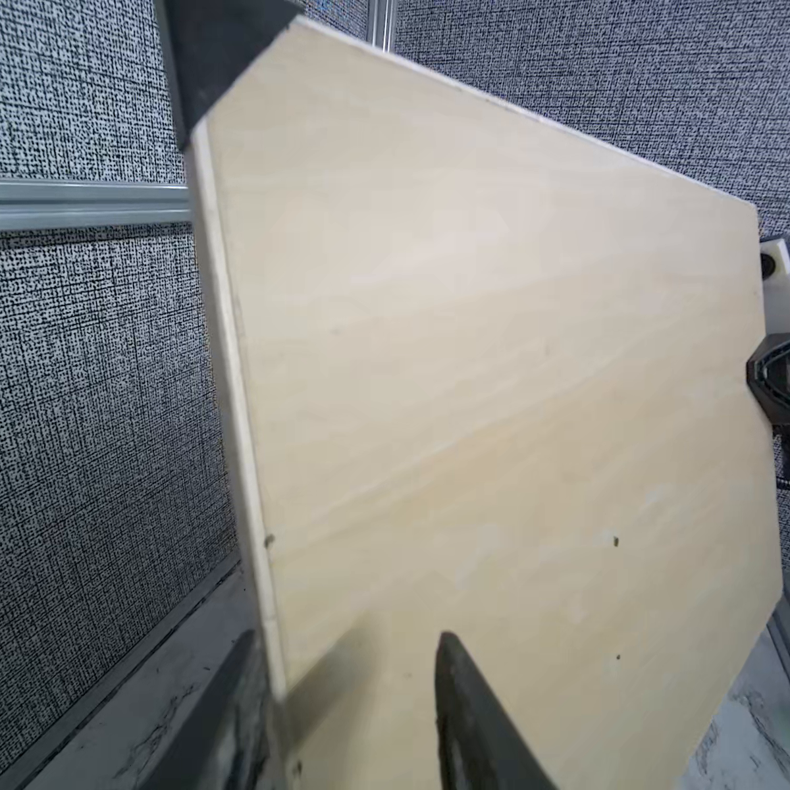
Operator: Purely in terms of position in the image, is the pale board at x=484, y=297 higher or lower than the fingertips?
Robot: higher
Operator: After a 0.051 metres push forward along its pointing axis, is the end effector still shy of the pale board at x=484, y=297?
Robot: yes
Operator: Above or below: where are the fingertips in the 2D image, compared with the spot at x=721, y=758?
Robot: above
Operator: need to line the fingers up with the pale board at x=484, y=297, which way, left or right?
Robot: right
